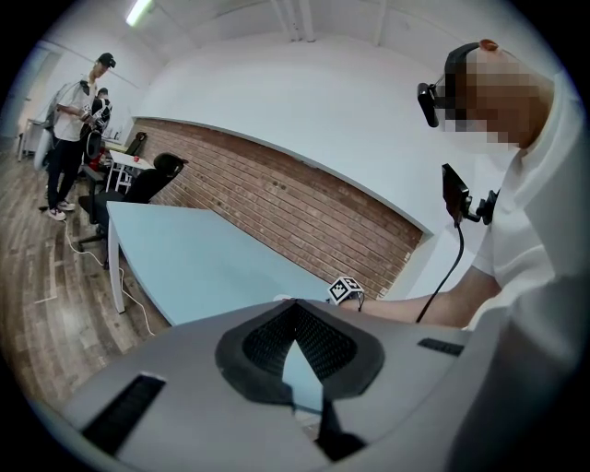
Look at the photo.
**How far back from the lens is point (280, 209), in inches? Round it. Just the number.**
40

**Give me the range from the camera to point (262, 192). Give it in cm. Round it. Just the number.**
102

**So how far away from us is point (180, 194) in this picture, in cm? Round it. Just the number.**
119

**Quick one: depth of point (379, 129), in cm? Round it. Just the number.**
72

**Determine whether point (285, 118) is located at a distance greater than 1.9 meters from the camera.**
No.

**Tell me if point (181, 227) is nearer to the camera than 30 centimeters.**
No.

